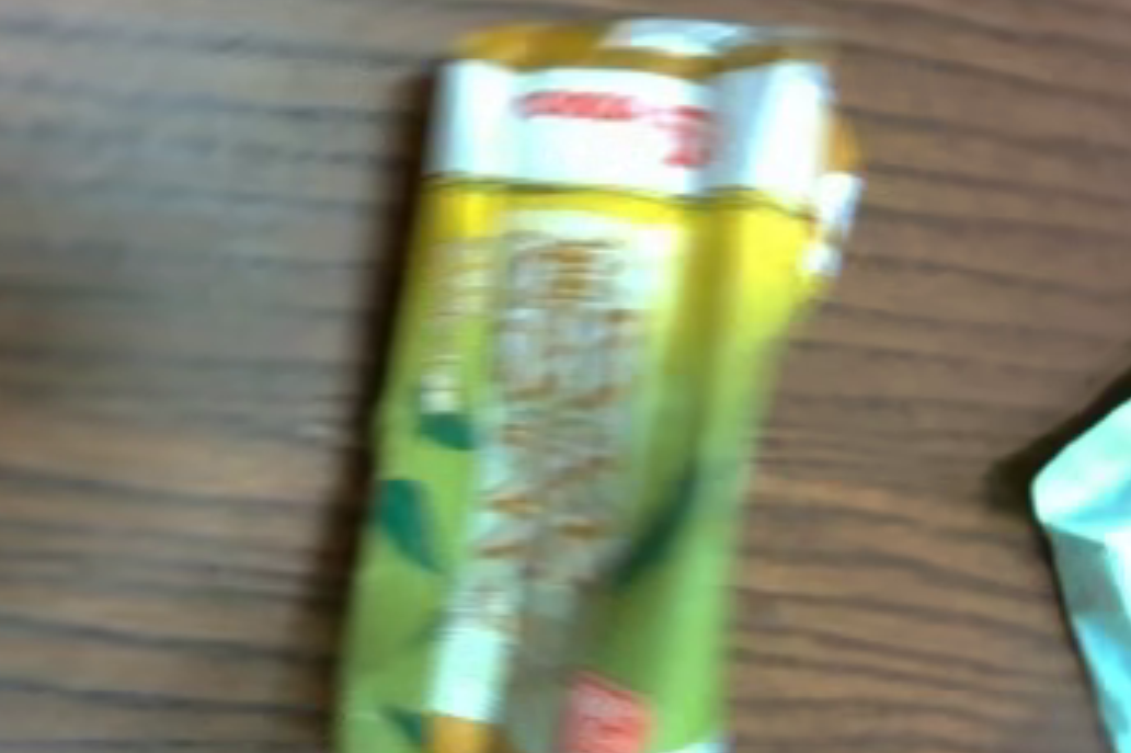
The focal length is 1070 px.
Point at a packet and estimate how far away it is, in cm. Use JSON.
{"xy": [642, 189], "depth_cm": 14.6}
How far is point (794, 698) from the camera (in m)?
0.211
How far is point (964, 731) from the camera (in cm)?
22.9
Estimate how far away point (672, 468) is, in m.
0.143
